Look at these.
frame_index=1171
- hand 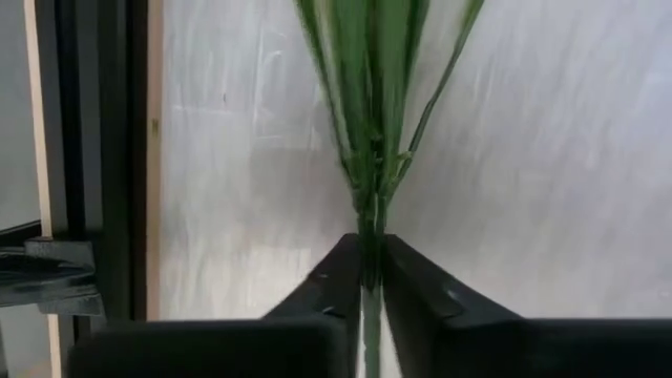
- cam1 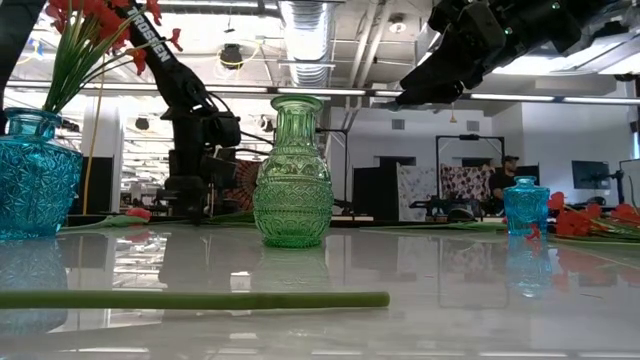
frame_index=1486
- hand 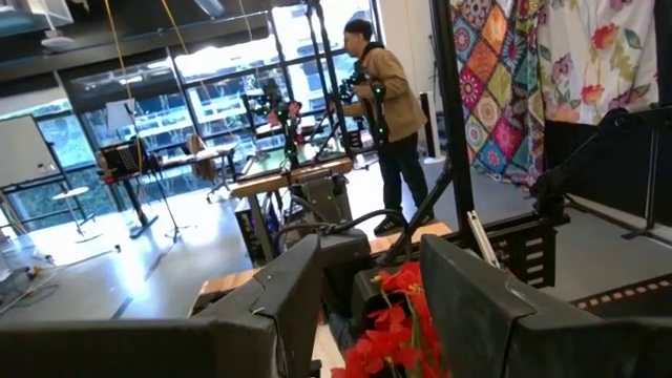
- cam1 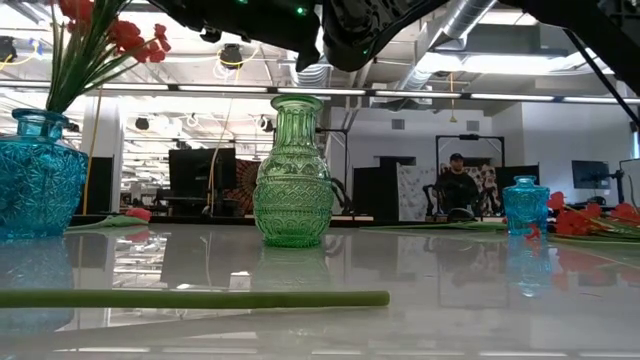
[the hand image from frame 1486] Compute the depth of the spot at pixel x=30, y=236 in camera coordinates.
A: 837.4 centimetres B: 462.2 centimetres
B

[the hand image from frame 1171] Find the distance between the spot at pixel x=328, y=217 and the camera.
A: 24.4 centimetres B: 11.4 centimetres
B

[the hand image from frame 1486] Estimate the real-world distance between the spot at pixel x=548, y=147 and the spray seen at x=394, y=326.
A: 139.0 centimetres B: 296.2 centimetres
B

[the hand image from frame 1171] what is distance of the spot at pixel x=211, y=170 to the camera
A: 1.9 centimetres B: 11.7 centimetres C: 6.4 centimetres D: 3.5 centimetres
B

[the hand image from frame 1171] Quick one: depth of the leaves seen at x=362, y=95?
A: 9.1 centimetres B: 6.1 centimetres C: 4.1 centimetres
A

